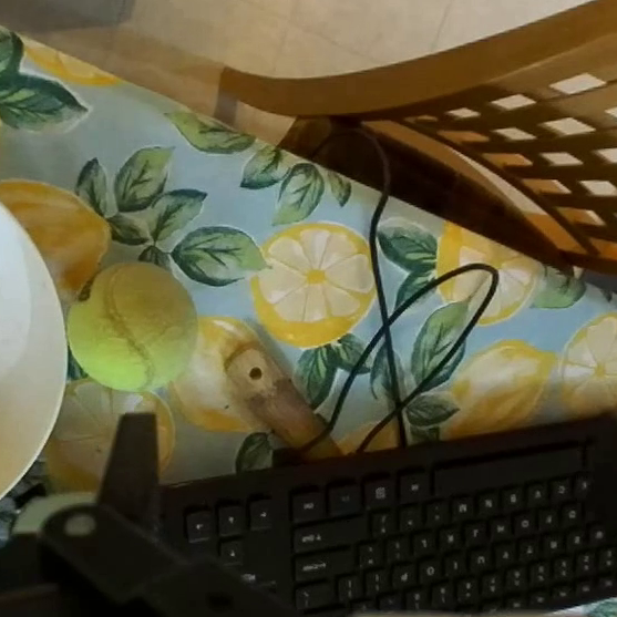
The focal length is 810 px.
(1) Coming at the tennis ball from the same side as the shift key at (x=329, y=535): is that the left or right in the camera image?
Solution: right
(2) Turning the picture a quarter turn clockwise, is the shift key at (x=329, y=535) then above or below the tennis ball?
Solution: below
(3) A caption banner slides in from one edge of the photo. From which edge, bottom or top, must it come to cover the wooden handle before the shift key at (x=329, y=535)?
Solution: top
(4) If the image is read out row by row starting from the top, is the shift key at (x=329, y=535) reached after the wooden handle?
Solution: yes
